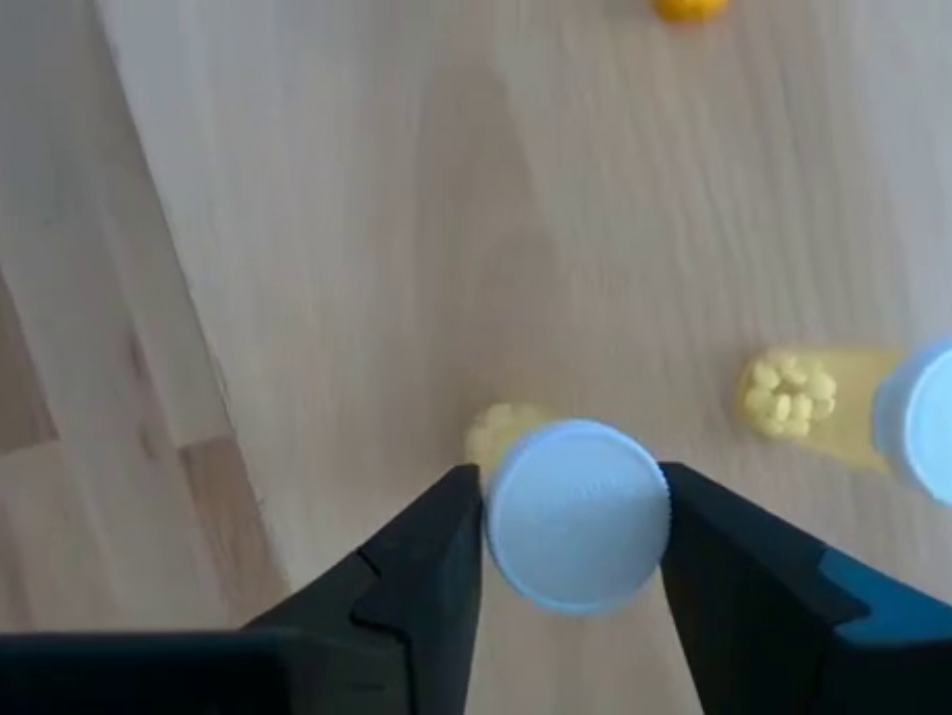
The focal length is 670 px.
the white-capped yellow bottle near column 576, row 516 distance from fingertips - 1.6cm
